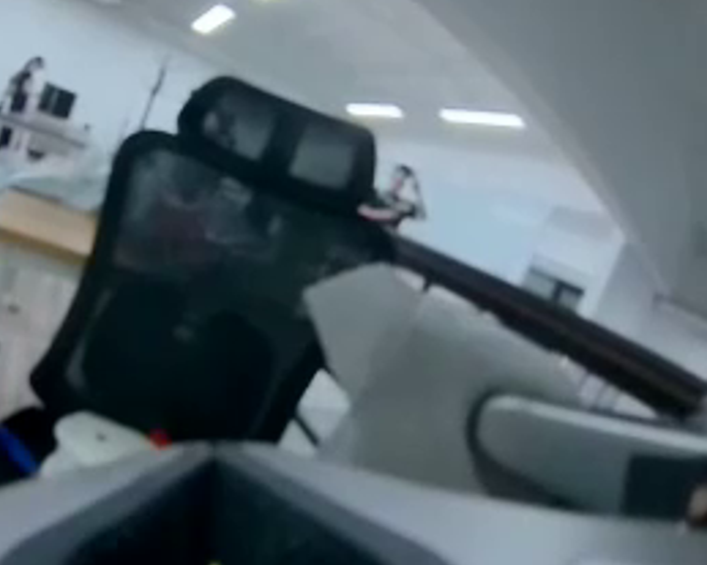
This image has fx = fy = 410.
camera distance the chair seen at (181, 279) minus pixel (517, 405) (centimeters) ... 48.0
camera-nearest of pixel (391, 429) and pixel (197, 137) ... pixel (391, 429)
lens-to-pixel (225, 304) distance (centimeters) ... 64.8
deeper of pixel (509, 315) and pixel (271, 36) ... pixel (271, 36)
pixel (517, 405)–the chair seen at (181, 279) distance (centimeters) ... 58.7
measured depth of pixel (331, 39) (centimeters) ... 479.1
